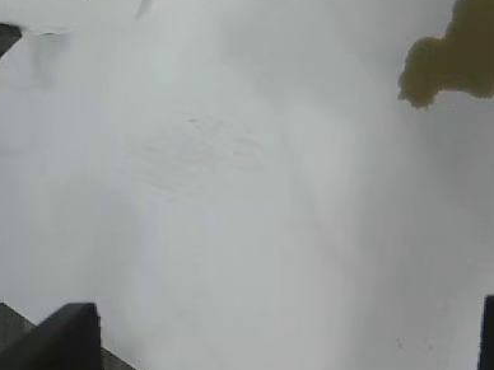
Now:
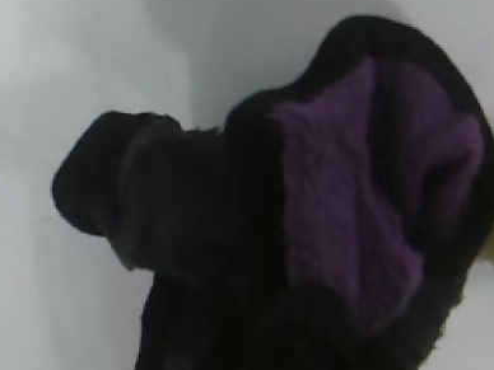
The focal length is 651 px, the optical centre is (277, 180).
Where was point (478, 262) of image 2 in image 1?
[416, 111]
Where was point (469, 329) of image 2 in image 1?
[421, 146]
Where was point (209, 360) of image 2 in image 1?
on the gripper
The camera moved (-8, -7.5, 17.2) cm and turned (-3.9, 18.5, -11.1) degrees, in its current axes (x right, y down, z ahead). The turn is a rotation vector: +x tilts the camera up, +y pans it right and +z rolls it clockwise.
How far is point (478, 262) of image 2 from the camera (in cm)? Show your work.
Same point in image 1: (416, 111)
Lens distortion: small
Corrected for the turn = (416, 111) rotated by (3.9, -18.5, 11.1) degrees = (220, 75)
Parallax in x = 220 - 478 = -258 px
Pixels from centre = 220 - 277 = -57 px
Depth = (focal length × move right - pixels from centre × move ahead) / parallax = (651 × (-8) - (-57) × 17.2) / (-258) = (-5208 - (-980.4)) / (-258) = -4227.6 / (-258) = 16.4 cm
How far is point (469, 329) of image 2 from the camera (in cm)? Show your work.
Same point in image 1: (421, 146)
Lens distortion: small
Corrected for the turn = (421, 146) rotated by (3.9, -18.5, 11.1) degrees = (218, 110)
Parallax in x = 218 - 469 = -251 px
Pixels from centre = 218 - 277 = -59 px
Depth = (focal length × move right - pixels from centre × move ahead) / parallax = (651 × (-8) - (-59) × 17.2) / (-251) = (-5208 - (-1014.8)) / (-251) = -4193.2 / (-251) = 16.7 cm
